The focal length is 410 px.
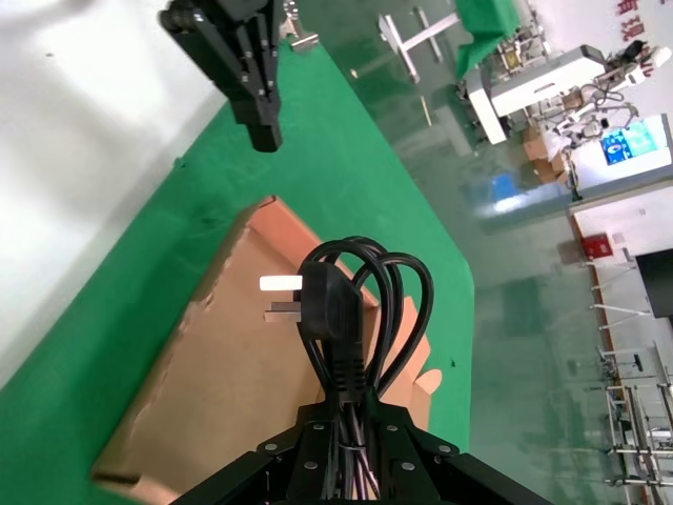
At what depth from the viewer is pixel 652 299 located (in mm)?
5020

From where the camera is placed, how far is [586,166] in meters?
5.352

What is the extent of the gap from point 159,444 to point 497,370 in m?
2.973

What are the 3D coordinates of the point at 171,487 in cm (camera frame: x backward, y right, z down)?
(-29.2, -11.9, 16.7)

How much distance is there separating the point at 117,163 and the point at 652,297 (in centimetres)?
623.8

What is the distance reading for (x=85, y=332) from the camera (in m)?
0.274

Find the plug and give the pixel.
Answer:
[314,295]

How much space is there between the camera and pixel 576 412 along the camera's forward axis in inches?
150.78

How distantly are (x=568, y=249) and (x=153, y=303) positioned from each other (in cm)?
610.9

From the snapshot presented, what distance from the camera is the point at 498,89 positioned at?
13.750 feet

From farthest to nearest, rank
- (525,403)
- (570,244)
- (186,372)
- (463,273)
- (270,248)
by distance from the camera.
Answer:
(570,244)
(525,403)
(463,273)
(270,248)
(186,372)

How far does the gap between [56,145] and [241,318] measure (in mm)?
200

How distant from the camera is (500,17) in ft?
9.514

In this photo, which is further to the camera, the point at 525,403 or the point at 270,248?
the point at 525,403

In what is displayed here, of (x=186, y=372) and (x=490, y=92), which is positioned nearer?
(x=186, y=372)

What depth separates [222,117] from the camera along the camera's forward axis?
43.2cm

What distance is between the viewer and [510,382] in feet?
9.980

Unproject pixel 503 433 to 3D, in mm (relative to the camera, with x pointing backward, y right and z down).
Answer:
(-2701, 1087, 1185)
